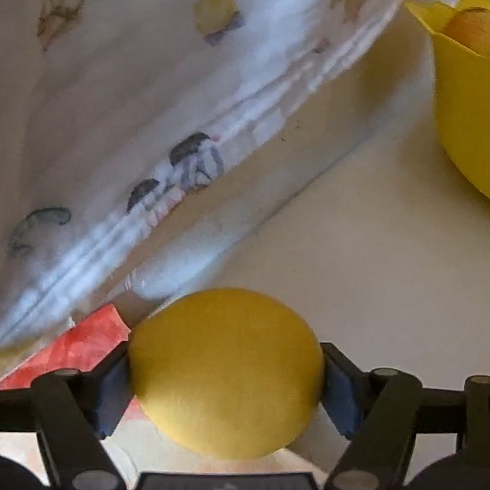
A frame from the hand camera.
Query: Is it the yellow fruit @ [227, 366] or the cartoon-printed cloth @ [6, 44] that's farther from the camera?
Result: the yellow fruit
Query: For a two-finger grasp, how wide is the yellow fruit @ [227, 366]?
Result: 2.2 inches
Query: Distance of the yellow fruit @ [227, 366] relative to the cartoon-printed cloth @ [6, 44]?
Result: 3.7 inches
